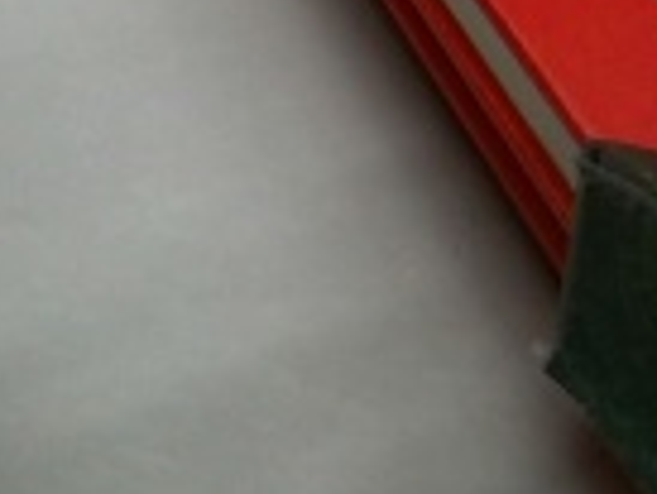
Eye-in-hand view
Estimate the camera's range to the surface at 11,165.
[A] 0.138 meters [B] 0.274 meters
A
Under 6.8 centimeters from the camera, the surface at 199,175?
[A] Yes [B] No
B
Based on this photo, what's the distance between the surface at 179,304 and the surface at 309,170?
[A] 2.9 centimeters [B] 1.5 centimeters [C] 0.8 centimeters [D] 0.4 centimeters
A
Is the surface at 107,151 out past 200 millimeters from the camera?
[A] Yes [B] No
B
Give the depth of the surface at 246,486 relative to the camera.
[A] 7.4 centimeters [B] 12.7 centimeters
B
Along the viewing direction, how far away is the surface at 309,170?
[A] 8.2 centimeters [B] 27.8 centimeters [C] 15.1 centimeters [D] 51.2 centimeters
C
